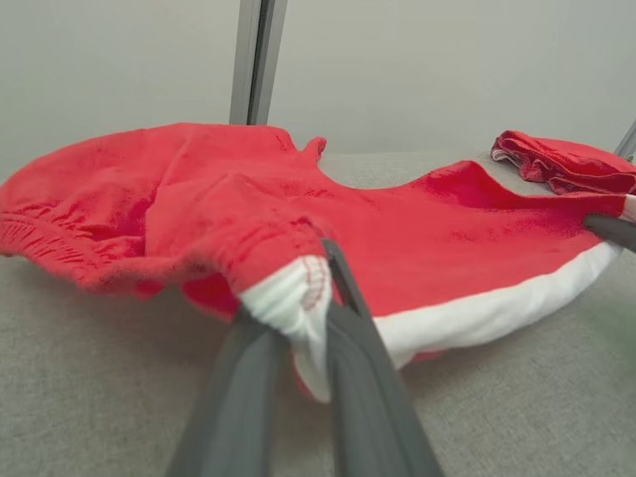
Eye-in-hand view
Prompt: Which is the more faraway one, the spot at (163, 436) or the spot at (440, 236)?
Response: the spot at (440, 236)

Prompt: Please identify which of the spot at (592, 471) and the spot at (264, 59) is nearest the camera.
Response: the spot at (592, 471)

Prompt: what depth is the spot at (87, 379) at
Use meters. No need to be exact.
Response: about 0.17 meters

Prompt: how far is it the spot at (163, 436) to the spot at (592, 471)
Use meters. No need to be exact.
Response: about 0.19 meters

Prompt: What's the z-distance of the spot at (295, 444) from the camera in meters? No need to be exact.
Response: about 0.16 meters

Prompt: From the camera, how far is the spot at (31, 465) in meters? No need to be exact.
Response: about 0.14 meters

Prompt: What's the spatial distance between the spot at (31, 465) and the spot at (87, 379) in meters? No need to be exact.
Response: about 0.03 meters

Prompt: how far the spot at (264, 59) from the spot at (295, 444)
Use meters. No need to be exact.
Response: about 0.56 meters

